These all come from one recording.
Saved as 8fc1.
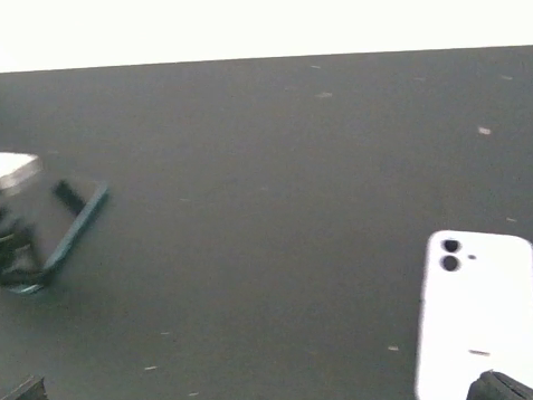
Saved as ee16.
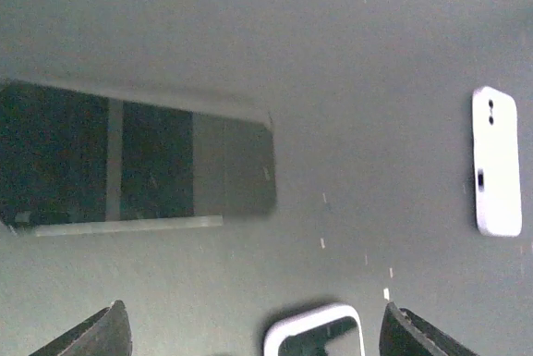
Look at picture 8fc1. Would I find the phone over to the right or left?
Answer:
right
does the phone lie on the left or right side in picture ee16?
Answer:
right
